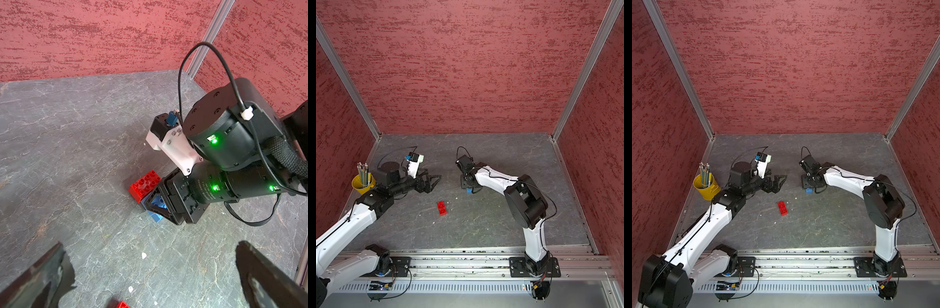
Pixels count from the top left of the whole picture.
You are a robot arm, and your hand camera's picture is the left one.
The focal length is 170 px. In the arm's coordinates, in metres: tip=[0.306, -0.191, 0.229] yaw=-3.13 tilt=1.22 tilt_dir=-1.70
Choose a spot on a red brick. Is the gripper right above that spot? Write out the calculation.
Red brick: pixel (144, 185)
Where the gripper would land: (100, 291)
Gap right in the image ≈ 0.052 m
Gap up in the image ≈ 0.153 m
Image right, in the arm's axes = (cos(yaw), sin(yaw)) = (cos(-3.13), sin(-3.13)) = (-1.000, -0.012)
Image up, in the arm's axes = (-sin(yaw), cos(yaw)) = (0.012, -1.000)
Move = gap right × image right + gap up × image up = 0.052 × (-1.000, -0.012) + 0.153 × (0.012, -1.000) = (-0.050, -0.154) m
Goal = tip + move = (0.306, -0.191) + (-0.050, -0.154) = (0.256, -0.345) m
Length of the move = √((-0.050)² + (-0.154)²) = 0.162 m
Lined up (within 0.02 m)? 0.162 ≥ 0.02, so no
